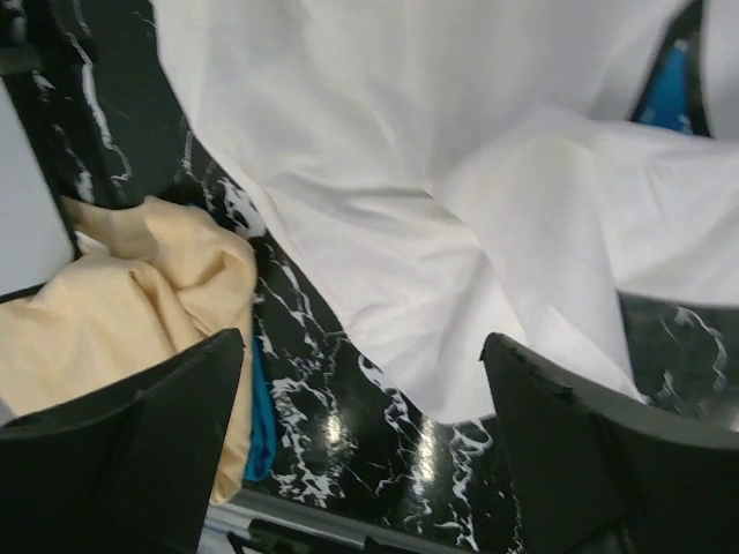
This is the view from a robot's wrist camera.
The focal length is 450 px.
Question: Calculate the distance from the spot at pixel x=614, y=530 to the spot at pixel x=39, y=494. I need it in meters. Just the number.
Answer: 0.085

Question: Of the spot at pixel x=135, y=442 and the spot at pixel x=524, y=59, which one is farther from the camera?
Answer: spot at pixel x=524, y=59

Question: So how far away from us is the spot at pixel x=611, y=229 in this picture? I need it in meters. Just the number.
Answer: 0.211

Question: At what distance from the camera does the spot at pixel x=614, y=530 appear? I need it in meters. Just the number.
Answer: 0.071

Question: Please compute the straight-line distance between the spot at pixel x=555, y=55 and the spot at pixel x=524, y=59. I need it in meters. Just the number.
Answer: 0.012

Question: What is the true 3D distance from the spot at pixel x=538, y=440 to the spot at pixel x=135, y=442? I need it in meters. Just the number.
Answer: 0.085

